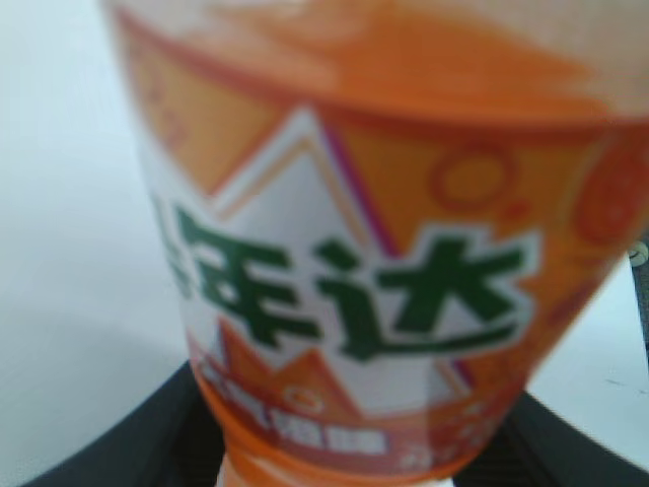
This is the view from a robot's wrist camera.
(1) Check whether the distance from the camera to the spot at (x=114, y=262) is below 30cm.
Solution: yes
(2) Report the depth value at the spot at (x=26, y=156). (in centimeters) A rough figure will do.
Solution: 25cm
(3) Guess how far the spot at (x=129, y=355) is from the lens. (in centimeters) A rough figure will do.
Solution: 18cm
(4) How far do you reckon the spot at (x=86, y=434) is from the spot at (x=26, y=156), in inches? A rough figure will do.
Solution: 6in
